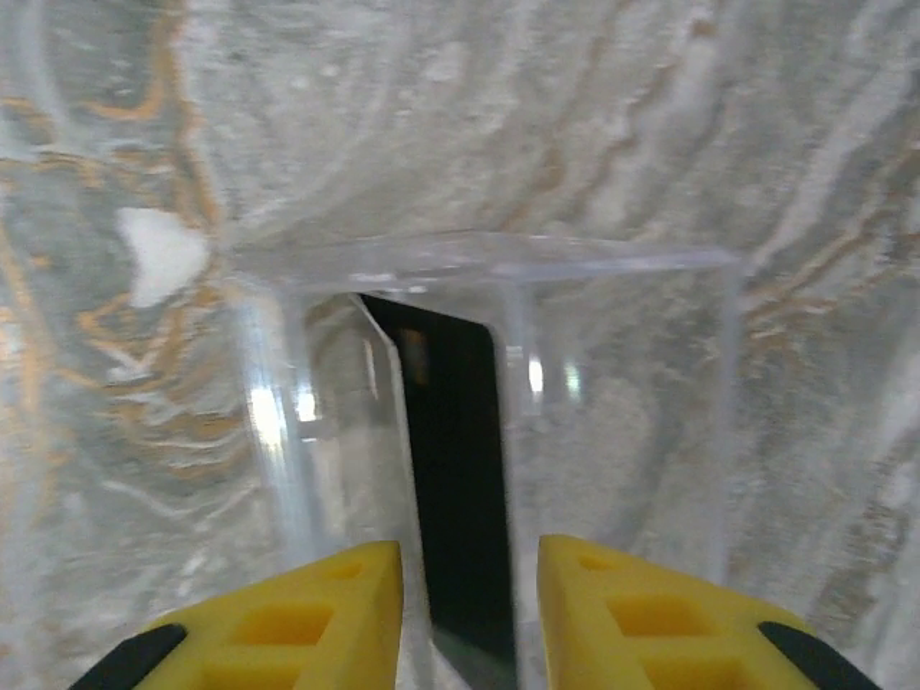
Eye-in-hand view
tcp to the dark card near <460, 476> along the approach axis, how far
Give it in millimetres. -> 12
